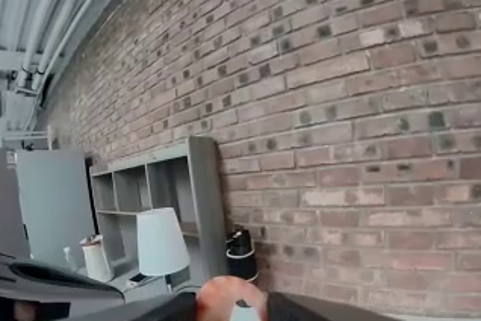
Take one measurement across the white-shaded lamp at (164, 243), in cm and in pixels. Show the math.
Actual span ~ 18.6 cm
Edges: (164, 208), (164, 274)
Span in pixels = 274 - 208 = 66 px
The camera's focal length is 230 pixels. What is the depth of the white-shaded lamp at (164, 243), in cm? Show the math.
Distance = focal length * actual span / span in pixels = 230 * 18.6 / 66 = 64.8 cm
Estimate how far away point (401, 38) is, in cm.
42.9
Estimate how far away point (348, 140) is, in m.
0.553
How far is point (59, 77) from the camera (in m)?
2.093
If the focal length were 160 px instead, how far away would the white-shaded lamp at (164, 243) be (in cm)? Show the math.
Distance = focal length * actual span / span in pixels = 160 * 18.6 / 66 = 45.1 cm
